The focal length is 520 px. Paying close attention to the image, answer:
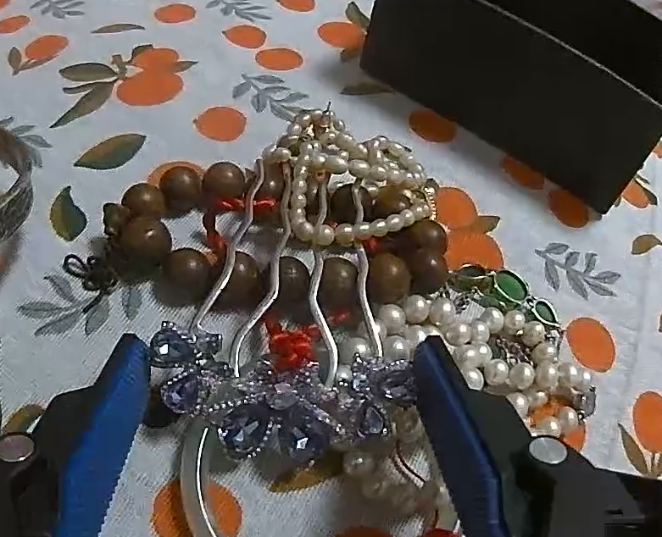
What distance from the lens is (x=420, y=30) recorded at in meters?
0.193

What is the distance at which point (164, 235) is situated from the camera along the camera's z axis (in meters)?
0.139

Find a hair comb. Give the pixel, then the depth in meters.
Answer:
(276, 400), 0.111 meters

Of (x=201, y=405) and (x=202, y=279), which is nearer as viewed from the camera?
(x=201, y=405)

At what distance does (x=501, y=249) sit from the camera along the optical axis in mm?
179

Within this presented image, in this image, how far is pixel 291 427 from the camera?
4.39 inches

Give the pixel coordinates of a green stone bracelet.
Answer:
(505,294)

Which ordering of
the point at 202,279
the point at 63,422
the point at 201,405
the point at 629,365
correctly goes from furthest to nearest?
the point at 629,365 > the point at 202,279 > the point at 201,405 > the point at 63,422

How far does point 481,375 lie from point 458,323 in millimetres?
16

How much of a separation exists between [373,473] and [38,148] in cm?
15.6

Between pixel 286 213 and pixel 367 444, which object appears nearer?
pixel 367 444

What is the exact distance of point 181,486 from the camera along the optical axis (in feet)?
0.374

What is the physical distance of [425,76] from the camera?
0.679 ft

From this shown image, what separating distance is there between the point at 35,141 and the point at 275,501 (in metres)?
0.149

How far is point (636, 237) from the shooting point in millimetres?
198

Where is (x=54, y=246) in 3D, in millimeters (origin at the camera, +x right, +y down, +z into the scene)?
(-84, -5, 145)

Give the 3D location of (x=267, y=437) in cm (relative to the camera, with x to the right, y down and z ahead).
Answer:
(-1.3, 3.7, 11.0)

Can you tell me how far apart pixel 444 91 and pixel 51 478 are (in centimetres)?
19.7

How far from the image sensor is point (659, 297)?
0.593 feet
